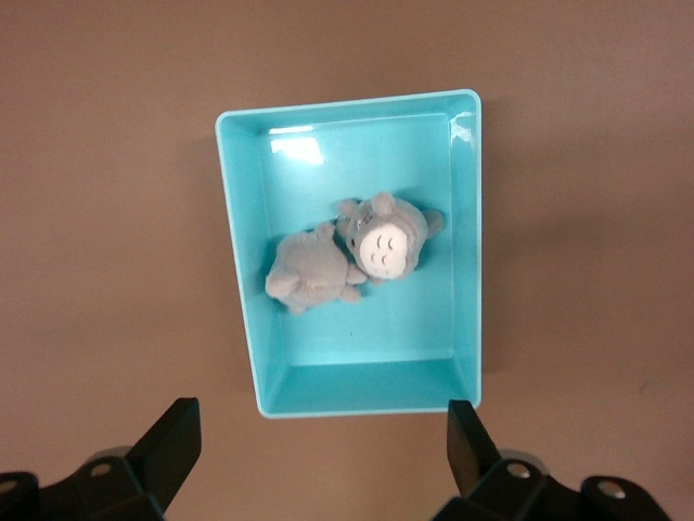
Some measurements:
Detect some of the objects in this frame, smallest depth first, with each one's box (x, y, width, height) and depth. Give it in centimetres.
- gray plush toy: [337, 192, 107, 91]; 42.8 cm
- gray plush toy: [266, 223, 101, 92]; 44.5 cm
- light blue plastic tray: [216, 90, 265, 328]; 54.0 cm

